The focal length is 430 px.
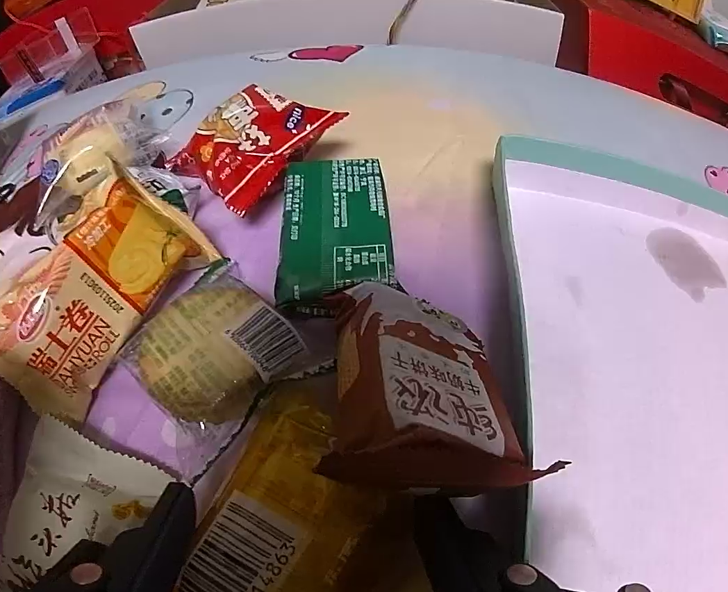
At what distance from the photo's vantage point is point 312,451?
107 mm

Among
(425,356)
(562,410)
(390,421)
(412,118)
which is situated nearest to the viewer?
(390,421)

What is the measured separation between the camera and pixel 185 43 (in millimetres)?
345

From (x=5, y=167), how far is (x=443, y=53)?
0.377 meters

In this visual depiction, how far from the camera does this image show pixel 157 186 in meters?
0.182

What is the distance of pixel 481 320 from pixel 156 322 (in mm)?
120

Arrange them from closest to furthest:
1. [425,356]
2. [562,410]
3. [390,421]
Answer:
[390,421] < [425,356] < [562,410]

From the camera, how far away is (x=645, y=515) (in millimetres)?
115

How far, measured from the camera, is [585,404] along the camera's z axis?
0.139 meters

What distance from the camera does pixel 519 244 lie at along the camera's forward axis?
0.180m

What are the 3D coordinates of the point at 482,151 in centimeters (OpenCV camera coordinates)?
(6.6, -8.1, 22.2)

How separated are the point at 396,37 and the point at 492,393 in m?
0.348

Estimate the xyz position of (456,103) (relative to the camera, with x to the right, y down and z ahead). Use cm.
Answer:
(6.2, -12.4, 25.1)

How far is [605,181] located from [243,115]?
176 millimetres

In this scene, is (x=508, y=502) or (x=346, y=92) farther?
(x=346, y=92)

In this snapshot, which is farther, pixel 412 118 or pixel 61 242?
pixel 412 118

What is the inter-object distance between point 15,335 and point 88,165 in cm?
11.0

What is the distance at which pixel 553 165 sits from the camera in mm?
189

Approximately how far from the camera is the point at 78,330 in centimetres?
12.9

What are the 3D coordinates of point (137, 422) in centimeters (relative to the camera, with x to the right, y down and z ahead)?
(-8.5, 4.5, 13.9)

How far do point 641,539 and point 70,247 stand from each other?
229 millimetres

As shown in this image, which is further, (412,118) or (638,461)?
(412,118)

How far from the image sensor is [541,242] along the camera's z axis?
181 mm
